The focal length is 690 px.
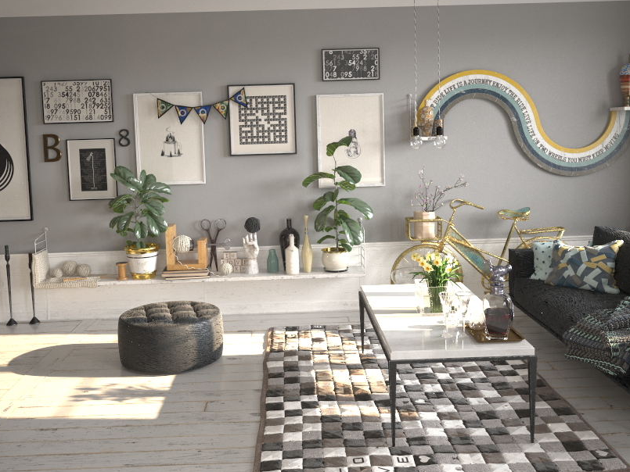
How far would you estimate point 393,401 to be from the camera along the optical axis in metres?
3.48

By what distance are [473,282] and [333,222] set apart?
4.45 ft

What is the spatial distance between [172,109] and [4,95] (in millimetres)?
1428

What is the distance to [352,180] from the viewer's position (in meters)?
5.64

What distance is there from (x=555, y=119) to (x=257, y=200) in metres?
2.68

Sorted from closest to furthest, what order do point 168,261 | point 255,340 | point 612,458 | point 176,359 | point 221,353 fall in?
point 612,458 < point 176,359 < point 221,353 < point 255,340 < point 168,261

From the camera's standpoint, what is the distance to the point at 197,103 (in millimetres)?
5846

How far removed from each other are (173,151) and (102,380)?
7.02 ft

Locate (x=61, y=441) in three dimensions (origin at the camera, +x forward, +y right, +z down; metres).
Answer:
(3.72, -1.34, 1.08)

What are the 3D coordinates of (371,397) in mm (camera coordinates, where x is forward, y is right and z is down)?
(4161, 331, 949)

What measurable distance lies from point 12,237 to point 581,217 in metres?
4.98

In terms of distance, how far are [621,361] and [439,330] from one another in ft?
3.11

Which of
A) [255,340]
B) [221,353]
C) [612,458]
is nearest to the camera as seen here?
[612,458]

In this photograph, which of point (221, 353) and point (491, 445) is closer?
point (491, 445)

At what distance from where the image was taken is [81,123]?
231 inches

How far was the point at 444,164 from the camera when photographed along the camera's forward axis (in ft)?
19.8

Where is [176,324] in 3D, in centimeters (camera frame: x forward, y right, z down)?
(463, -92, 59)

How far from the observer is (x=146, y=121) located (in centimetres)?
585

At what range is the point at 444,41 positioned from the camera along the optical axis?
5.87 m

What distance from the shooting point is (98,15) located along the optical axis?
18.8 feet

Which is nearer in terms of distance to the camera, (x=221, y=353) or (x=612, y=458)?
(x=612, y=458)

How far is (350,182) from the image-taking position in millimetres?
5609

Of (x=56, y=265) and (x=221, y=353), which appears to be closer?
(x=221, y=353)
